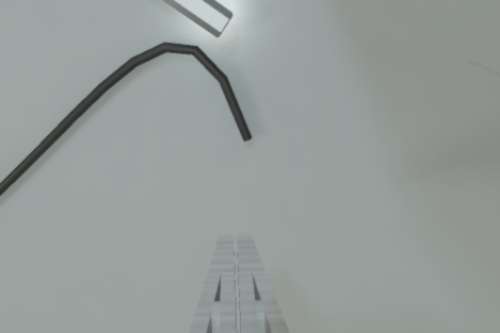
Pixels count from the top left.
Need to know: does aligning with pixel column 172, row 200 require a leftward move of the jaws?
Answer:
Yes.
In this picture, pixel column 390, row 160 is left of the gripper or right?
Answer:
Right.
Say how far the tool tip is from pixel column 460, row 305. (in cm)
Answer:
11.7 cm.
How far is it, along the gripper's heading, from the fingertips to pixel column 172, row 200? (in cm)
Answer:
3.5 cm.
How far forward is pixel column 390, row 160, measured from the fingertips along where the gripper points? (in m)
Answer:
0.035 m.
